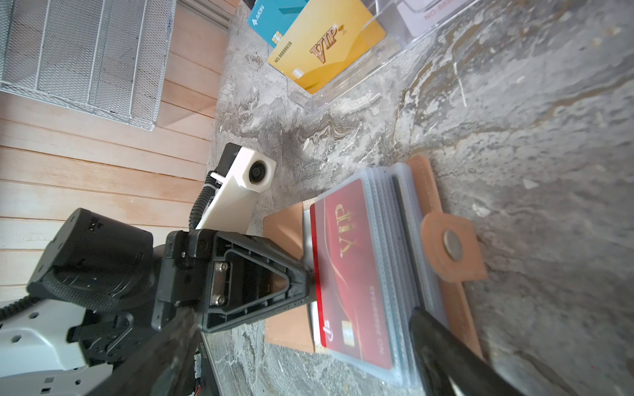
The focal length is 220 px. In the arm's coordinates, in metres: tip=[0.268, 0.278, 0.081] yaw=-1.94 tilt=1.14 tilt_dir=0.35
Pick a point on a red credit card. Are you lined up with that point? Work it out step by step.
Red credit card: pixel (351, 310)
Going straight down, the gripper lands at: (358, 309)
Offset right in the picture ≈ -0.006 m
Offset up in the picture ≈ -0.001 m
Picture right, in the arm's axes = (cos(yaw), sin(yaw)) = (cos(-1.94), sin(-1.94)) = (-0.361, -0.933)
Picture up, in the arm's axes = (-sin(yaw), cos(yaw)) = (0.933, -0.361)
Move = offset right × picture right + offset up × picture up = -0.006 × (-0.361, -0.933) + (-0.001) × (0.933, -0.361) = (0.001, 0.006) m
New position = tip + move = (0.268, 0.278) + (0.001, 0.006) = (0.269, 0.284) m
Distance to move = √(0.001² + 0.006²) = 0.006 m
Lined up (within 0.02 m)? 0.006 < 0.02, so yes
